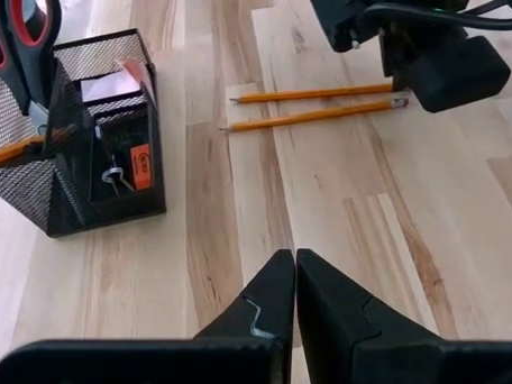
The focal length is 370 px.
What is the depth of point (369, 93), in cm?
38.1
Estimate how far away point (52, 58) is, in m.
0.28
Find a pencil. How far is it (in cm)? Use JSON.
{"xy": [381, 106], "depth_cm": 36.5}
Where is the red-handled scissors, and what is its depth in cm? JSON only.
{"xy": [24, 69], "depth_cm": 27.3}
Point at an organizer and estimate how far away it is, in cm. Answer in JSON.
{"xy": [48, 184], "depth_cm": 27.1}
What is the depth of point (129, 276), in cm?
29.5
